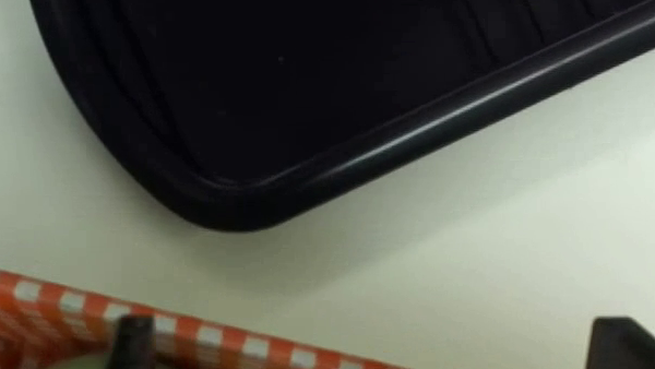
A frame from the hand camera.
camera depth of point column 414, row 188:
28.1 centimeters
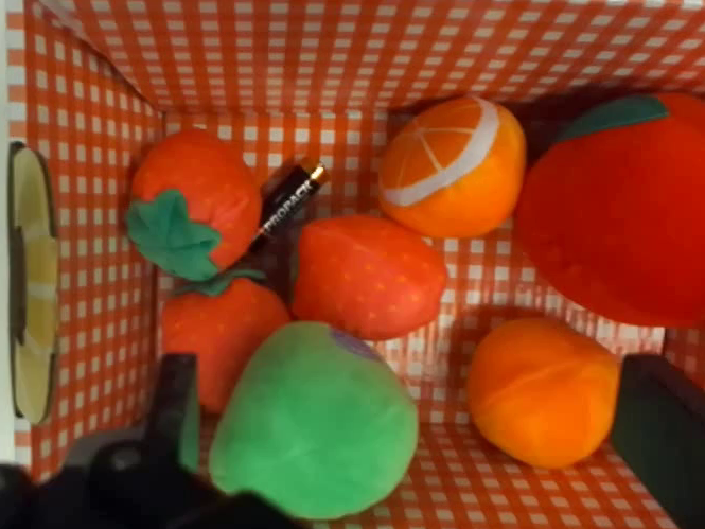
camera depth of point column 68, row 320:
24.4 centimeters
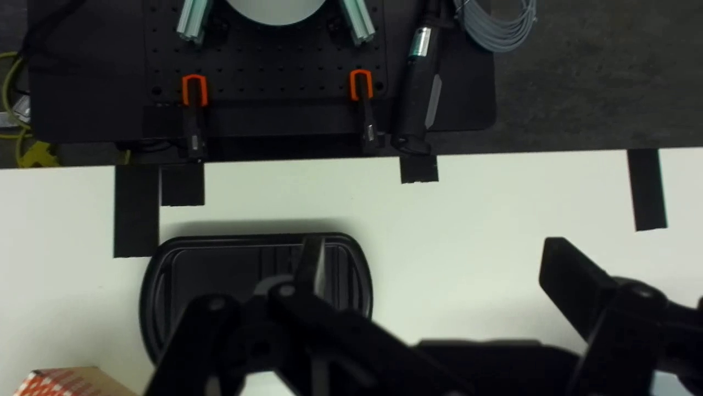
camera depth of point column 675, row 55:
146.9 centimeters
